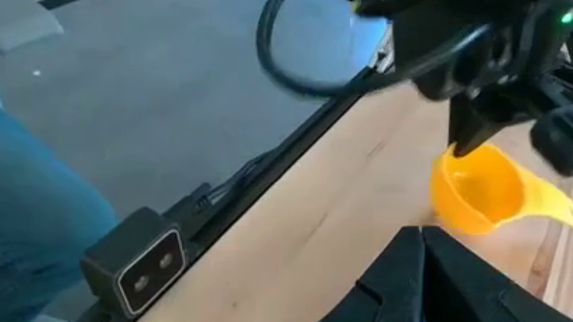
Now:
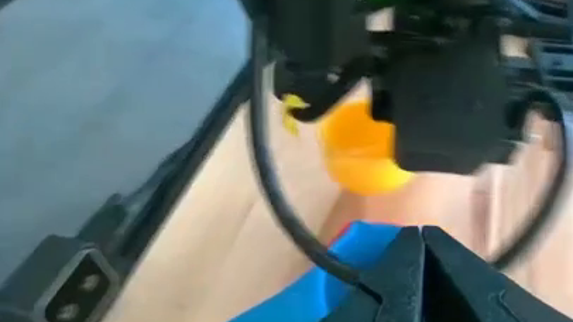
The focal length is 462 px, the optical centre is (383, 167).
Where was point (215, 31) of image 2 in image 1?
[302, 46]
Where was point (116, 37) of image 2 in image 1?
[213, 30]
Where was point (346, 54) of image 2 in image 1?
moved
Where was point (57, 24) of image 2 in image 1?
[166, 7]
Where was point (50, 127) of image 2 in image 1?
[133, 96]
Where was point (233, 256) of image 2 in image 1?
[291, 270]
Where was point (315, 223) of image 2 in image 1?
hidden
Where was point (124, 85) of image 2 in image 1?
[208, 75]
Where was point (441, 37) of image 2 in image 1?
moved
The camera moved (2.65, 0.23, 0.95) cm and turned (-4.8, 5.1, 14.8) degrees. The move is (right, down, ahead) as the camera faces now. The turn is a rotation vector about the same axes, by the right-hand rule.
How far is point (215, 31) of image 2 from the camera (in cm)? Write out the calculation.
Match in image 1: (302, 46)
Lens distortion: small
Without the rotation = (302, 46) rotated by (4.8, -5.1, -14.8) degrees = (222, 32)
Shift in x = 222 - 215 = 7 px, too small to triangulate
Estimated depth: about 178.0 cm
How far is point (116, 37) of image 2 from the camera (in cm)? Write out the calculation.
Match in image 1: (213, 30)
Lens distortion: small
Without the rotation = (213, 30) rotated by (4.8, -5.1, -14.8) degrees = (123, 38)
Shift in x = 123 - 116 = 7 px, too small to triangulate
Estimated depth: about 168.6 cm
